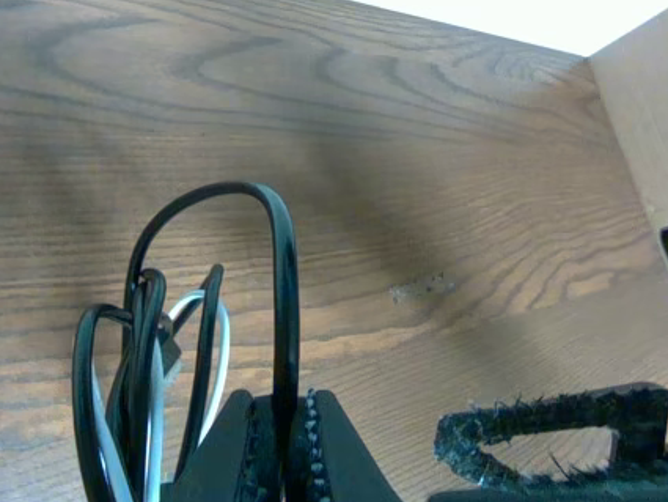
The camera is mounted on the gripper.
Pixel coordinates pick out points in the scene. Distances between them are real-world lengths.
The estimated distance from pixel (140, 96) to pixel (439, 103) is 33.7 centimetres.
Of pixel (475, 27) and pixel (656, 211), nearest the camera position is pixel (475, 27).
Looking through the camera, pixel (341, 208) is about 44.2 centimetres away.
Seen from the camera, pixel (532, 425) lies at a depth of 18.9 centimetres.
